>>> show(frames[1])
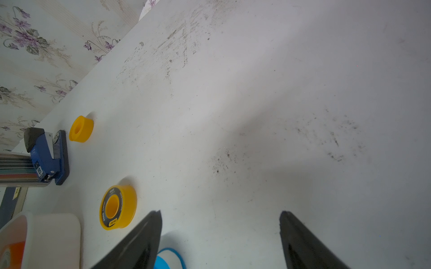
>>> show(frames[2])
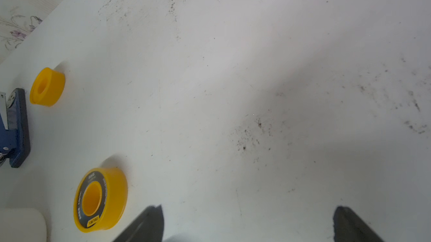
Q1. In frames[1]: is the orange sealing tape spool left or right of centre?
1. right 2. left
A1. 2.

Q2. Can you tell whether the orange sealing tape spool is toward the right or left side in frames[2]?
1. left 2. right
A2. 1.

